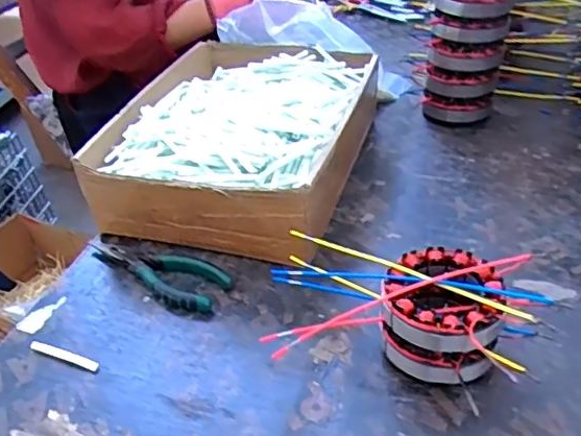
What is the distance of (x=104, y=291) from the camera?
1.782 feet

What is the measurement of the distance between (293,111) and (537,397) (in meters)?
0.35

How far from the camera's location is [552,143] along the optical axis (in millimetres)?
704

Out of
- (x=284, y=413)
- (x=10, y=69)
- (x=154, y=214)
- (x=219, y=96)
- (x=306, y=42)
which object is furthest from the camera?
(x=10, y=69)

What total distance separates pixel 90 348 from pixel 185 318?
0.08 metres

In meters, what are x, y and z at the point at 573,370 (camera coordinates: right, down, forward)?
(0.206, 0.112, 0.444)

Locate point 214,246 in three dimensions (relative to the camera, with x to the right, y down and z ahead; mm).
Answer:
(-73, 28, 564)

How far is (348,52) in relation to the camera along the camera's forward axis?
743 mm

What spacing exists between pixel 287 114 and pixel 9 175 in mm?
870

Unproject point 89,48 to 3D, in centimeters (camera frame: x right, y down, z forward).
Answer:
(-31.5, -26.5, 90.7)

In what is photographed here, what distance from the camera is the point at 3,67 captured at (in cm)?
108.4

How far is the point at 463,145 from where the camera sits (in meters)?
0.71

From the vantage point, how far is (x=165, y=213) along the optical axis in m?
0.56

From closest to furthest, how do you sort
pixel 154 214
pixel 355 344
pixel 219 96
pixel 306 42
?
1. pixel 355 344
2. pixel 154 214
3. pixel 219 96
4. pixel 306 42

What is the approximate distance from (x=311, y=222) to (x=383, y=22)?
632 mm

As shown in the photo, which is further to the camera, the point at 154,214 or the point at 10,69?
the point at 10,69

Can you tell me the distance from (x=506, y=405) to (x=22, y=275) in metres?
0.97

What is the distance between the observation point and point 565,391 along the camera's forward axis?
1.412 ft

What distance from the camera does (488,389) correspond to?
1.428ft

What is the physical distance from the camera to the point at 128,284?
550mm

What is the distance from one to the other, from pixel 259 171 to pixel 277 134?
70 millimetres

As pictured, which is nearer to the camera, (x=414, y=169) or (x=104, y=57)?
(x=414, y=169)

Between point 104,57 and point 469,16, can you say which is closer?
point 469,16
